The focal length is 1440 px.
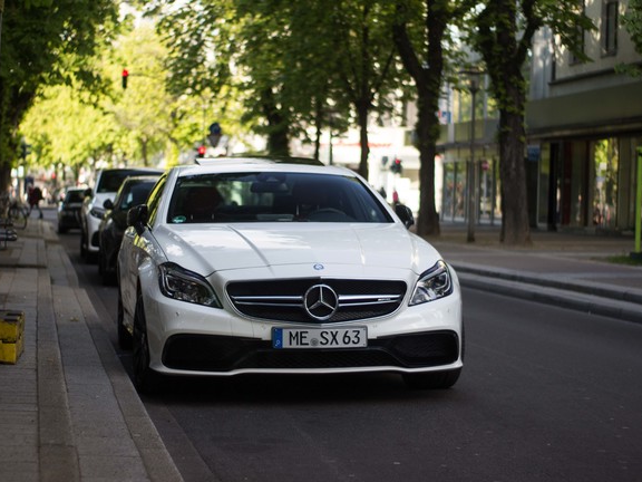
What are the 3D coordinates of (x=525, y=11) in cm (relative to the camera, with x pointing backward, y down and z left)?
(-3157, -500, -446)

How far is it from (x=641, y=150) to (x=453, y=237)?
52.1 ft

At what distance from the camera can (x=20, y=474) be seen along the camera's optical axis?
577 cm

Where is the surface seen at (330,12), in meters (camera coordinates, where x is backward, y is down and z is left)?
(-37.78, -5.96, -0.25)

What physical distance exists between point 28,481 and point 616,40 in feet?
129

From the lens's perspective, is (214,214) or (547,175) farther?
(547,175)

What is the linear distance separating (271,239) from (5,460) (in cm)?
321

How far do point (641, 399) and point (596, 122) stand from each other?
112ft

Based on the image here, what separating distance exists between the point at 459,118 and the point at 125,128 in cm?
2373

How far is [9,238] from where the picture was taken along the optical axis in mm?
13211

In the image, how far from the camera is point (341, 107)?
44538mm

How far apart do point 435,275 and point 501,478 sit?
2.45 meters

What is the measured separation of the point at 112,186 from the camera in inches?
1089

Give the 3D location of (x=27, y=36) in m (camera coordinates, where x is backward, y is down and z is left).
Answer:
(-18.91, -2.68, 3.85)

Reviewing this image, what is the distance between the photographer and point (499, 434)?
7.70 m

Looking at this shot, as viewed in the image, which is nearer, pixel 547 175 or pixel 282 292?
pixel 282 292

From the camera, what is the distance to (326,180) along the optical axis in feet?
33.9

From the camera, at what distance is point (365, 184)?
34.1ft

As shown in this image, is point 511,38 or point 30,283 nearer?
point 30,283

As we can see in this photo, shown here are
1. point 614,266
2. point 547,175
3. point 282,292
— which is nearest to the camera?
point 282,292

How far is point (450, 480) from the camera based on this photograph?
254 inches

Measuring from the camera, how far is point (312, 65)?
40437mm

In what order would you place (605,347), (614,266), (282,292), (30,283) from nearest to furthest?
(282,292) → (605,347) → (30,283) → (614,266)
